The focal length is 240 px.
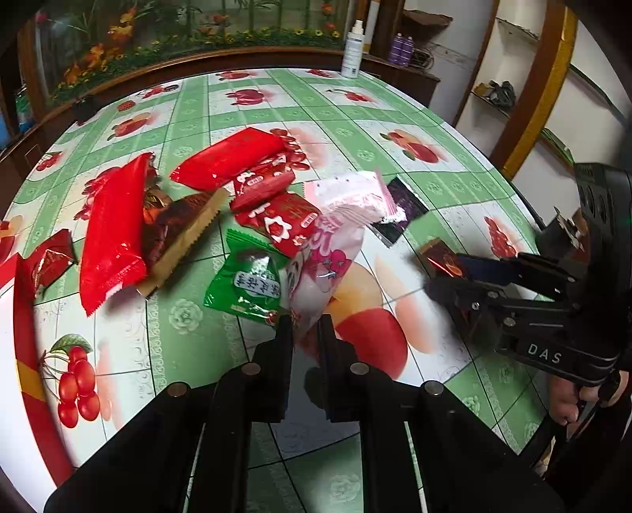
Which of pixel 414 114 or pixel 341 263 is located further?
pixel 414 114

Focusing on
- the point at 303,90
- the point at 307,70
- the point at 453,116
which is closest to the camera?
the point at 303,90

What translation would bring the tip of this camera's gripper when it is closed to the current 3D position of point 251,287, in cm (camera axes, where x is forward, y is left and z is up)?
(0.7, 3.0, 1.8)

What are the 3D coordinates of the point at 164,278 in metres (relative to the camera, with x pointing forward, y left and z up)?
(0.119, 0.077, -0.011)

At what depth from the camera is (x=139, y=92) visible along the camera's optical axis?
0.39 m

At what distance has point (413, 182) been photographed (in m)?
0.24

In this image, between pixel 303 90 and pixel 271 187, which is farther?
pixel 303 90

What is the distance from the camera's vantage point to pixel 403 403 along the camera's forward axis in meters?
0.06

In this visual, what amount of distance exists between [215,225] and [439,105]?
1745 millimetres

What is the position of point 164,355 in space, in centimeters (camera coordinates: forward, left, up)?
(11.9, 8.3, -5.7)

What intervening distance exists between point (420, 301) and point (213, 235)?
0.16 m

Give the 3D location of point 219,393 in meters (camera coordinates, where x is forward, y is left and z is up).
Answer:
(0.062, 0.026, -0.041)

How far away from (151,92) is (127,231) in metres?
0.53

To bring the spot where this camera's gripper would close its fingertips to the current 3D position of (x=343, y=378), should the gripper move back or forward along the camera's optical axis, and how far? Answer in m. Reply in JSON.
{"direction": "back", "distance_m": 0.056}

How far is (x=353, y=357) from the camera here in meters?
0.09

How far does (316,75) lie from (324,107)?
0.25m

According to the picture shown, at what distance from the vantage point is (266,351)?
9.0 centimetres

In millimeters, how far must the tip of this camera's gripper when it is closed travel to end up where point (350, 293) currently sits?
42

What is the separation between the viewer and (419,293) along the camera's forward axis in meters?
0.16

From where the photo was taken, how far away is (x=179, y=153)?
0.753ft

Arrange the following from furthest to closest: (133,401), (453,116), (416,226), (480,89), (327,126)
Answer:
(453,116)
(480,89)
(327,126)
(416,226)
(133,401)

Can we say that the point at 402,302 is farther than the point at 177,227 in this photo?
Yes

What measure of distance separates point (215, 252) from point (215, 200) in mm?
37

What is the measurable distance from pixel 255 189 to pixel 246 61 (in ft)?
3.86

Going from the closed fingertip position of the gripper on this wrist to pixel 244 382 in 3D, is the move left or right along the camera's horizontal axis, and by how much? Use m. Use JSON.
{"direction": "left", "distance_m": 0.019}

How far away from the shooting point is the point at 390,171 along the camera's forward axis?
244 millimetres

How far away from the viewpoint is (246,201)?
175 mm
